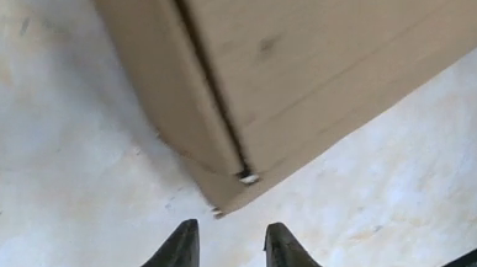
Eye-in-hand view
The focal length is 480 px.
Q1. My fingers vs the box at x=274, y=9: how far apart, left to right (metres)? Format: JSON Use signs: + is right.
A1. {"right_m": 0.010}

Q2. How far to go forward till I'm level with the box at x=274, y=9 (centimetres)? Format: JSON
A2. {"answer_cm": 5.0}

